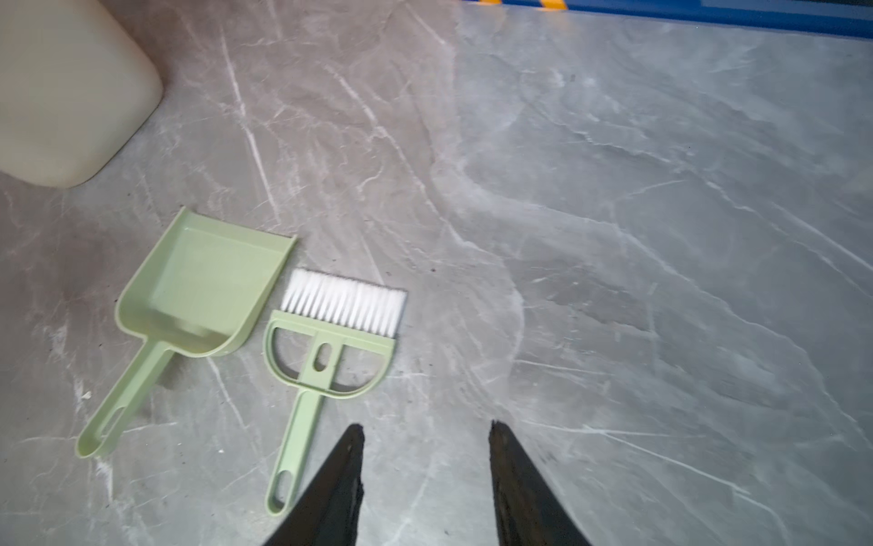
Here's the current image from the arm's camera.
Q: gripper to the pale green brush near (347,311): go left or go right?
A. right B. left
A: B.
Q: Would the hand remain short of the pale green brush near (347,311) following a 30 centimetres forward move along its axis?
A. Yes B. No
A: B.
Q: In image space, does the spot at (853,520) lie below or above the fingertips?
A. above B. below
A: B.
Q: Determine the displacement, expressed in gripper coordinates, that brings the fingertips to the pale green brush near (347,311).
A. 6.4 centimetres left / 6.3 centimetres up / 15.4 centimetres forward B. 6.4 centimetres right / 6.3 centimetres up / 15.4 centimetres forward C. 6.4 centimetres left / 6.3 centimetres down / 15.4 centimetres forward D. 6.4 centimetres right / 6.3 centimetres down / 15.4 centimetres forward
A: C.
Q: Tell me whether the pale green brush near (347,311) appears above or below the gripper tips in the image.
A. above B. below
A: A.
